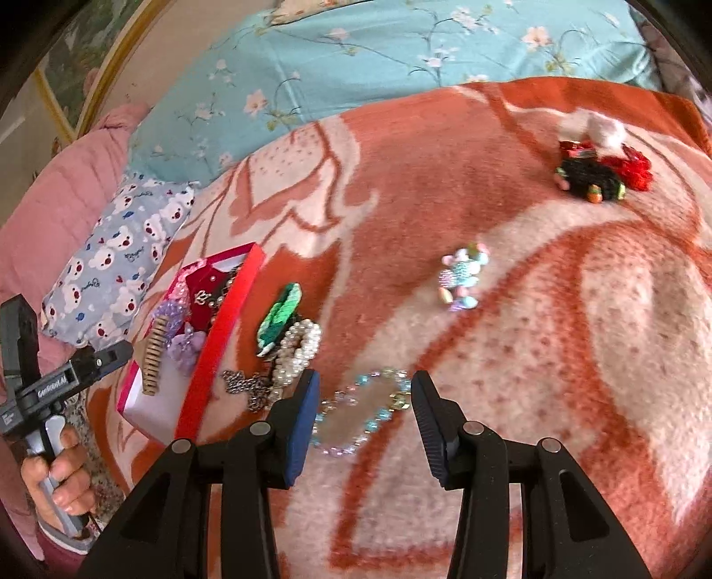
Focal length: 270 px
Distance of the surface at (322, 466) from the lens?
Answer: ~14.6 cm
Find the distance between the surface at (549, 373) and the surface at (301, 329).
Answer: ~20.4 cm
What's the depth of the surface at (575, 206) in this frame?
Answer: ~17.0 cm
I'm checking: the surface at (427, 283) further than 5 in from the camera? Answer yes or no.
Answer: Yes
